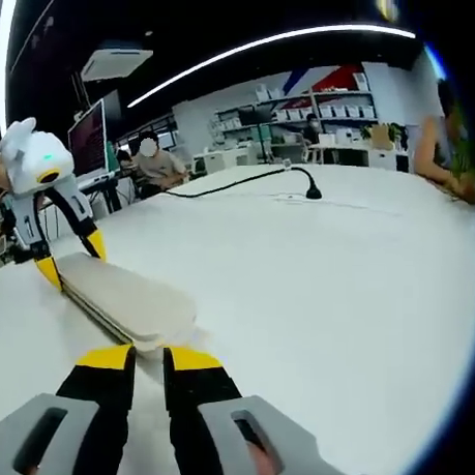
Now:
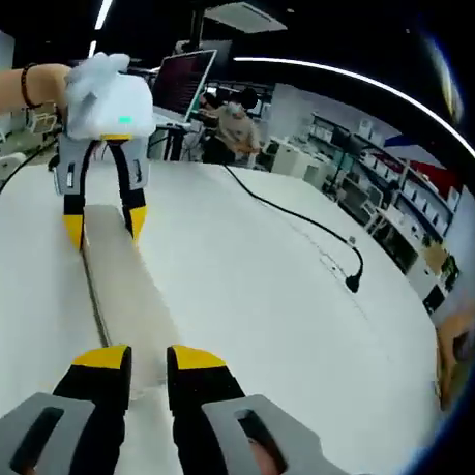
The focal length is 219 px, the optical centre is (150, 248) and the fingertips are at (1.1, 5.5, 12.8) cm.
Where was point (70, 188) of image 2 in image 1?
[32, 237]
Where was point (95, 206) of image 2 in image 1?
[63, 257]
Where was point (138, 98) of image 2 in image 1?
[51, 140]
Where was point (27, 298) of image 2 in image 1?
[33, 345]
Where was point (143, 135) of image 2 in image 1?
[68, 171]
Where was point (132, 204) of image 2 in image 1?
[87, 232]
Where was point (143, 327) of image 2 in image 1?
[148, 303]
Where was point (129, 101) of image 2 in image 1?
[46, 144]
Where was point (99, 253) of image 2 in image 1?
[79, 279]
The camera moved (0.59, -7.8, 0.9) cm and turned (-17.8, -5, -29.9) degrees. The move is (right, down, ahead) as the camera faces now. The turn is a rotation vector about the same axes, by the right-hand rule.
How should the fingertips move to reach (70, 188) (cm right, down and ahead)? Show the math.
In image 1: (32, 237)
Lens distortion: noticeable, but triangulation still works here
With the camera's turn undone = (32, 237) rotated by (17.8, 5, 29.9) degrees = (84, 112)
Shift in y = 112 - 188 = -76 px
Pixels from centre = 112 - 248 = -136 px
Depth = (focal length × move down - pixels from centre × move ahead) / shift = (219 × (-7.8) - (-136) × 0.9) / (-76) = (-1708.2 - (-122.4)) / (-76) = -1585.8 / (-76) = 20.9 cm
Right of the camera ≈ -8.2 cm
Down from the camera ≈ -6.1 cm
Offset = (right, down, depth) - fingertips = (-8.2, -6.1, 20.9) - (1.1, 5.5, 12.8) = (-9.3, -11.6, 8.1) cm
Between the fingers? no
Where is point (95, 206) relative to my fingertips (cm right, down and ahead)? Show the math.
In image 1: (63, 257)
Lens distortion: small
With the camera's turn undone = (63, 257) rotated by (17.8, 5, 29.9) degrees = (104, 149)
Shift in y = 149 - 206 = -57 px
Pixels from centre = 149 - 248 = -99 px
Depth = (focal length × move down - pixels from centre × move ahead) / shift = (219 × (-7.8) - (-99) × 0.9) / (-57) = (-1708.2 - (-89.1)) / (-57) = -1619.1 / (-57) = 28.4 cm
Right of the camera ≈ -7.4 cm
Down from the camera ≈ -5.6 cm
Offset = (right, down, depth) - fingertips = (-7.4, -5.6, 28.4) - (1.1, 5.5, 12.8) = (-8.5, -11.1, 15.6) cm
Between the fingers? no
